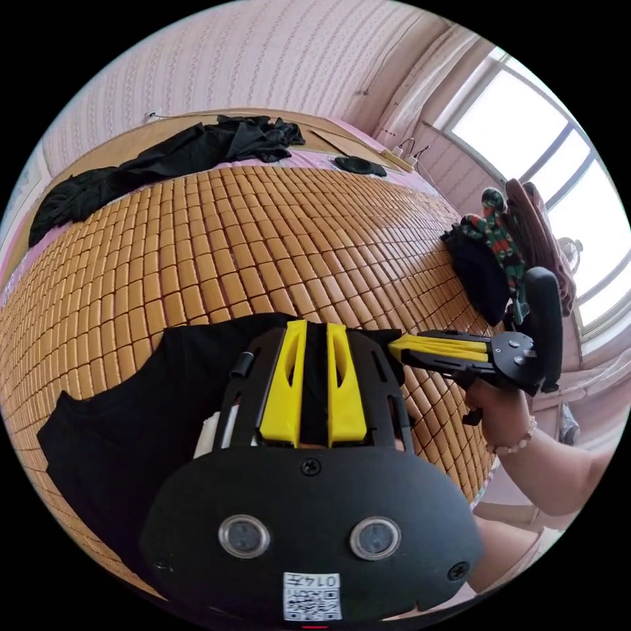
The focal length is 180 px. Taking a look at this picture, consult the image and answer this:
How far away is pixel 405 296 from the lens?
31.2cm

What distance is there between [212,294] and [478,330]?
58.7 cm

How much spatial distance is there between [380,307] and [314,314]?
11.4 cm

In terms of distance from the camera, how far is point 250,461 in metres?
0.05

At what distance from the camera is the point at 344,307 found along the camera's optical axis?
0.26m

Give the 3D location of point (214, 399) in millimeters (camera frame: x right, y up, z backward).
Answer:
(-101, -76, -156)

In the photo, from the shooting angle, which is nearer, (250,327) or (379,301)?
(250,327)

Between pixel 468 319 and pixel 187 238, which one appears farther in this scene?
pixel 468 319

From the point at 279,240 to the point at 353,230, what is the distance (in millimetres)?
159

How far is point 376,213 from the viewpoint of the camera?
39.9 centimetres

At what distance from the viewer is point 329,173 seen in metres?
0.42

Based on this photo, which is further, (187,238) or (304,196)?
(304,196)

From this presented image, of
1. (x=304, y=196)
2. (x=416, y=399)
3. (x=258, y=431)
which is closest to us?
(x=258, y=431)

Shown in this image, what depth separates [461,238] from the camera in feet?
1.58

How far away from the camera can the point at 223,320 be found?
192 mm

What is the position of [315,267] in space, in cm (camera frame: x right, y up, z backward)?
(-0.4, 8.0, -26.4)

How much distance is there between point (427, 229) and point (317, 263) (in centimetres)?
46.1

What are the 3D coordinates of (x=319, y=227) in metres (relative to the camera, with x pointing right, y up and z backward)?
(0.003, 0.166, -0.303)

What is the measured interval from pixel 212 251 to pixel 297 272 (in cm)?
12.3

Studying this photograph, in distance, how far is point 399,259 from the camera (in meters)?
0.35

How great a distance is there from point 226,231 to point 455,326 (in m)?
0.48

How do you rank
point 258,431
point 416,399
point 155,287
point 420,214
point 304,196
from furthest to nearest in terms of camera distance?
point 420,214 > point 304,196 > point 416,399 > point 155,287 > point 258,431

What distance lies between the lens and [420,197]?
2.070 feet
